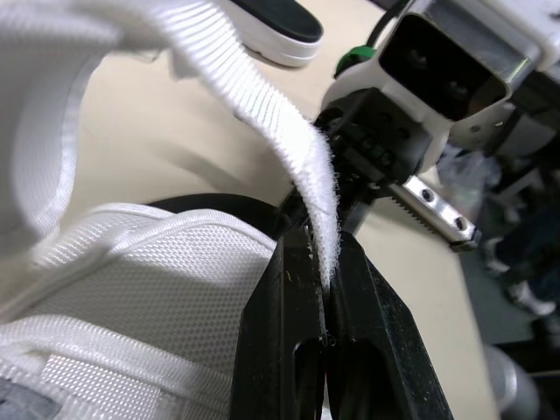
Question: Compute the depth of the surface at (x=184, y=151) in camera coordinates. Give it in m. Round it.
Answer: about 0.19 m

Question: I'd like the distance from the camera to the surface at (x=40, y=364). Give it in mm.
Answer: about 74 mm

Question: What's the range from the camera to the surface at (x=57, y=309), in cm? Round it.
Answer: about 9 cm

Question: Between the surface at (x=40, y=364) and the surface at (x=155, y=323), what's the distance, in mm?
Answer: about 26 mm

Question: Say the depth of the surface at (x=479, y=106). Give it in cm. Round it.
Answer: about 12 cm

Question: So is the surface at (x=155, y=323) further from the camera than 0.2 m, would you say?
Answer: nope

